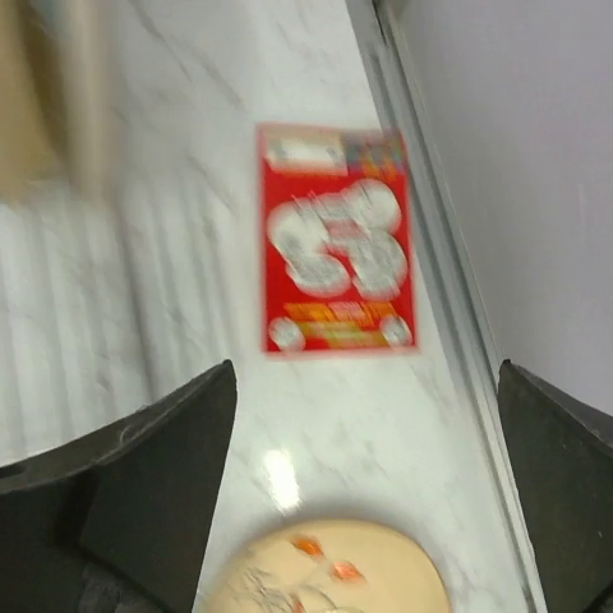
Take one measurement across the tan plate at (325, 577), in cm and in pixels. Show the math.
Actual size ≈ 16.2 cm
Edges: (226, 565), (433, 565)
Size in the image = 433 - 226 = 207 px
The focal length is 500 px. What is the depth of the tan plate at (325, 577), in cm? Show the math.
Depth = focal length * actual size / size in the image = 500 * 16.2 / 207 = 39.1 cm
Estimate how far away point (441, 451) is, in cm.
43.6
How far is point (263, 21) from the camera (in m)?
0.464
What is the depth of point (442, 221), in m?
0.506
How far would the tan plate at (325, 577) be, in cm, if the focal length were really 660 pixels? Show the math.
Depth = focal length * actual size / size in the image = 660 * 16.2 / 207 = 51.7 cm
